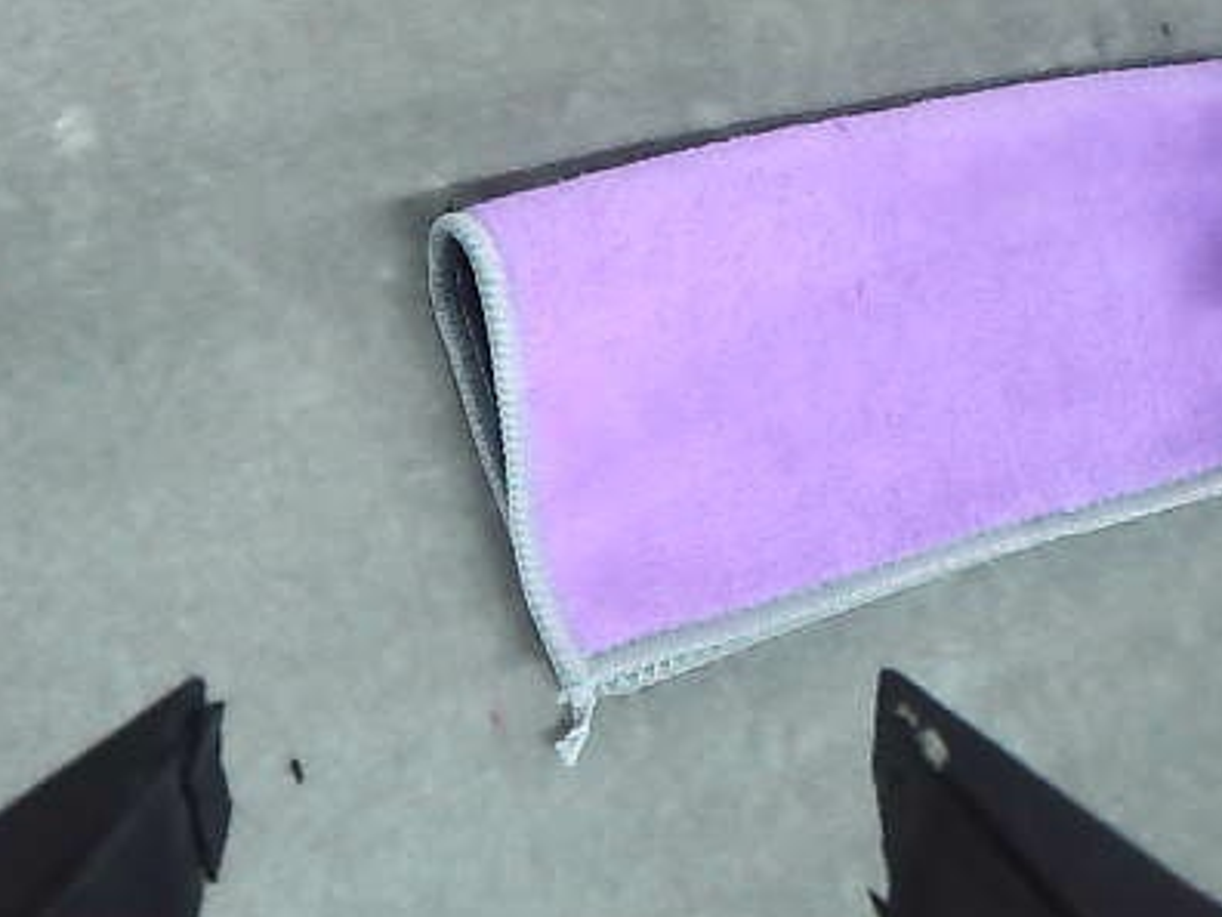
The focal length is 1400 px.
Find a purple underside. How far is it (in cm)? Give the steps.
Pixel: (825, 350)
Opposite edges: (875, 114), (984, 532)
Size in pixels = √((984 - 875)² + (532 - 114)²) = 432 px
Real size ≈ 10.5 cm
Distance from the camera = focal length × real size / size in pixels = 1400 × 10.5 / 432 = 34.0 cm
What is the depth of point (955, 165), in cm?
34.4
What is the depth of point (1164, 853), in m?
0.361
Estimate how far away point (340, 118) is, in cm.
31.2
